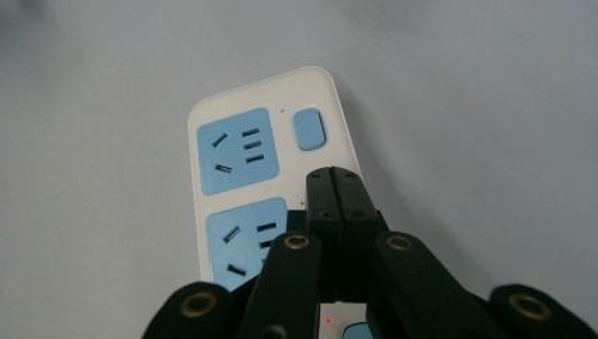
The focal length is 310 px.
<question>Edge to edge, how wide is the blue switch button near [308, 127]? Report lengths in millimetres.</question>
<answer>11 millimetres</answer>
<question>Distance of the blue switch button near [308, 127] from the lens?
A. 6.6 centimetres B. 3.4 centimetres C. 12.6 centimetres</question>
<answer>C</answer>
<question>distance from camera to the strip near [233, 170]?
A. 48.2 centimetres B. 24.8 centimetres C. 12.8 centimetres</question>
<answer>C</answer>
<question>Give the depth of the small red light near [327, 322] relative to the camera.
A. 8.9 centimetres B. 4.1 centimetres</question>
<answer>A</answer>
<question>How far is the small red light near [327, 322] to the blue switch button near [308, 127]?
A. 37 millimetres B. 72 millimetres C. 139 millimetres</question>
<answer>B</answer>
